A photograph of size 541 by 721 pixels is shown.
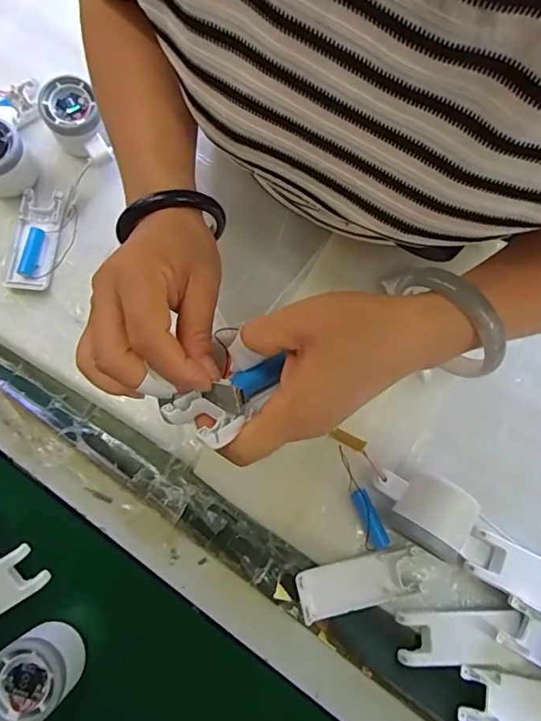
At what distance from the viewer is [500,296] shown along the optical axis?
0.296 m

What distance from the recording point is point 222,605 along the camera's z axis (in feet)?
1.395

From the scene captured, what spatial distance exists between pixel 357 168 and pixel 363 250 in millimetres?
202

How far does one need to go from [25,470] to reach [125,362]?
269mm

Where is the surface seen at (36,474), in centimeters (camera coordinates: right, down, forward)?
(-21.3, 10.4, 44.8)

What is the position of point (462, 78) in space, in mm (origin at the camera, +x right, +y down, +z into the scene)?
(82, -120, 205)

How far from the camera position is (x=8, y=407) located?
448 mm

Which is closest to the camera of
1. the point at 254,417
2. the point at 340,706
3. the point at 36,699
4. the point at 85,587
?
the point at 254,417

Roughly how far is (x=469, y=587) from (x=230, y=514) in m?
0.215

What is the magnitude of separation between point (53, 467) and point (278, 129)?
34.7 centimetres

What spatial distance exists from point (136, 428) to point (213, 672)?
0.888 ft

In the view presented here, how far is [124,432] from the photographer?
454mm

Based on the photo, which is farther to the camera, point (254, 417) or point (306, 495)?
point (306, 495)

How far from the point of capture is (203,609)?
426 mm

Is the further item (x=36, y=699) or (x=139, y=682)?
(x=139, y=682)

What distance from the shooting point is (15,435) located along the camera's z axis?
44.9cm

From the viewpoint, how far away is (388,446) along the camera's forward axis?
17.67 inches

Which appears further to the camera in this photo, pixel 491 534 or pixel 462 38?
pixel 491 534

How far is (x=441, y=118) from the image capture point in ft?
0.737

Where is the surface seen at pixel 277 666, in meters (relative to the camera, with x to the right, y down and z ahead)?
(0.006, 0.256, 0.415)

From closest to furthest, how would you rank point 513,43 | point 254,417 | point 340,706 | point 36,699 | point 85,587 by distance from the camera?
point 513,43 → point 254,417 → point 36,699 → point 340,706 → point 85,587

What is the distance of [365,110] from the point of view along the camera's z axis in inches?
9.55

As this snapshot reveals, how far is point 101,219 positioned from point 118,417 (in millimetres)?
207
